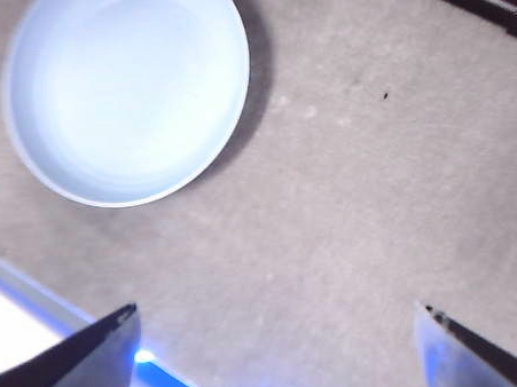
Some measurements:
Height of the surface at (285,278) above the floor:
0.0 centimeters
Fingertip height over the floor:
23.5 centimeters
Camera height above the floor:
36.8 centimeters
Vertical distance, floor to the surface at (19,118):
2.5 centimeters
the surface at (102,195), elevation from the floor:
2.1 centimeters
